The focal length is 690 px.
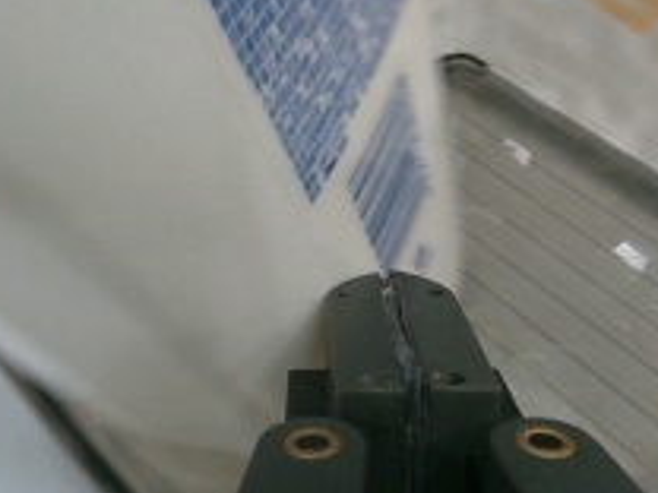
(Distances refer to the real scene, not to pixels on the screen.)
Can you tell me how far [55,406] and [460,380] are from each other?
130 millimetres

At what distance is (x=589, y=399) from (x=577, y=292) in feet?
0.094

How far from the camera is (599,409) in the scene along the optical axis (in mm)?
160

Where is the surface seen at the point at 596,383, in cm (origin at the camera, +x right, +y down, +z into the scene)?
(6.4, 3.3, 16.3)

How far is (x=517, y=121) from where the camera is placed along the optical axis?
207 millimetres

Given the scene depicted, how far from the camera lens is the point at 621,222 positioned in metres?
0.185

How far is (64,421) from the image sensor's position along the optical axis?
0.172 meters

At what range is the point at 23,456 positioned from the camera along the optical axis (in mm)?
168

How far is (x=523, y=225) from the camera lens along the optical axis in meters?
0.188

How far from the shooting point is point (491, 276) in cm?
18.1

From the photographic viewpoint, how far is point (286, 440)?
7.1cm

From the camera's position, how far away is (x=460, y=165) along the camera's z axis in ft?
0.660

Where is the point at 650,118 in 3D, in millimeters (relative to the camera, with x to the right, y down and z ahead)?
(85, -34, 185)

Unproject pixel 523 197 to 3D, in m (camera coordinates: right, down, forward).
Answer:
(0.054, -0.013, 0.193)

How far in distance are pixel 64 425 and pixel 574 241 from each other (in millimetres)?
141

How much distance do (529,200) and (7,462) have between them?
0.153 meters
